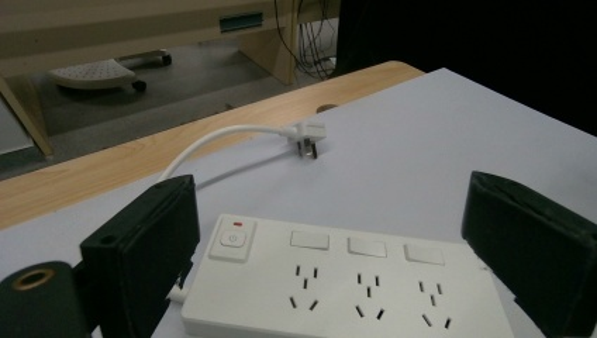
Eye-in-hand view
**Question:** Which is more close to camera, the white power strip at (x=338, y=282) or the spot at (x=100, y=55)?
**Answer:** the white power strip at (x=338, y=282)

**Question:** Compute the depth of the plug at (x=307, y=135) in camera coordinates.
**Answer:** about 323 mm

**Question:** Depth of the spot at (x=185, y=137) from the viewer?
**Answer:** about 393 mm

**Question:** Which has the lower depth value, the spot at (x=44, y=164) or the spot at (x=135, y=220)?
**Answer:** the spot at (x=135, y=220)

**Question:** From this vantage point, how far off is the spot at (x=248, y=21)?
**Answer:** about 1393 mm

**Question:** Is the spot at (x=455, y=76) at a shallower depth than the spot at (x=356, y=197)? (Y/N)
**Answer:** N

